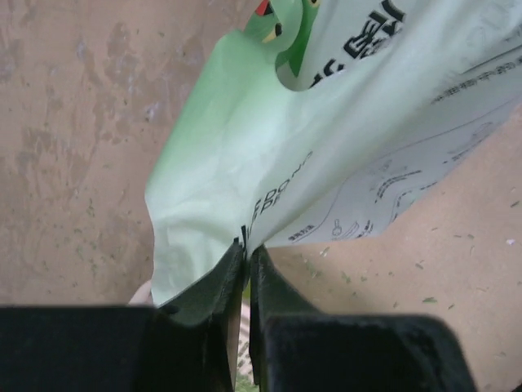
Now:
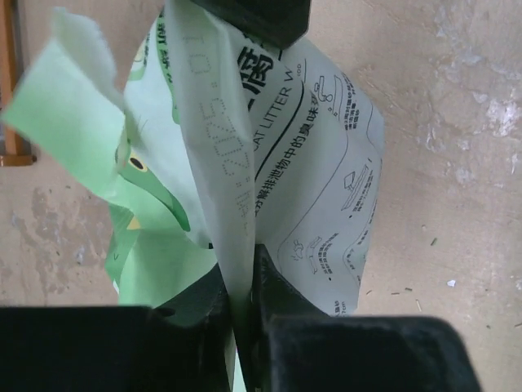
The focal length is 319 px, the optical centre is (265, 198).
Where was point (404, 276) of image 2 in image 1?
[472, 224]
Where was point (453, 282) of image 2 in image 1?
[511, 241]
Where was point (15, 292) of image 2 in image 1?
[61, 131]
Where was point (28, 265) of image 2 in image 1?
[84, 107]
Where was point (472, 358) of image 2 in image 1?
[492, 303]
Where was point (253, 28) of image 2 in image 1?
moved
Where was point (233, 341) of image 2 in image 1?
on the gripper
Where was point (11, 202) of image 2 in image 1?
[82, 32]
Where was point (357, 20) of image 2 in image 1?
out of view
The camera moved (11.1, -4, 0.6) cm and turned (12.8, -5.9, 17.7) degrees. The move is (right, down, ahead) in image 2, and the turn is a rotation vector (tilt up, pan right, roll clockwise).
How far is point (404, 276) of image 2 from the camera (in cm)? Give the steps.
In image 1: (472, 224)
Lens distortion: small
With the camera's turn undone = (472, 224) rotated by (-12.8, 5.9, -17.7) degrees = (537, 224)
Shift in x = 537 − 404 = 133 px
Pixels from centre = 537 − 265 = 272 px
Depth = (focal length × move right − pixels from centre × move ahead) ÷ shift = (319 × 11.1 − 272 × 0.6) ÷ 133 = (3540.9 − 163.2) ÷ 133 = 3377.7 ÷ 133 = 25.4 cm
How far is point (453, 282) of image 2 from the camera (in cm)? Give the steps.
In image 1: (511, 241)
Lens distortion: small
With the camera's turn undone = (511, 241) rotated by (-12.8, 5.9, -17.7) degrees = (590, 229)
Shift in x = 590 − 453 = 137 px
Pixels from centre = 590 − 265 = 325 px
Depth = (focal length × move right − pixels from centre × move ahead) ÷ shift = (319 × 11.1 − 325 × 0.6) ÷ 137 = (3540.9 − 195) ÷ 137 = 3345.9 ÷ 137 = 24.4 cm
